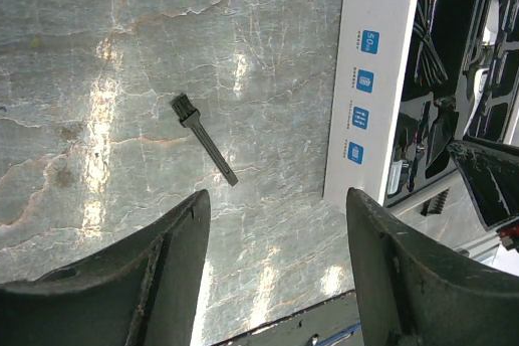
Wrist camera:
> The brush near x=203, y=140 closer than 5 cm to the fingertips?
nope
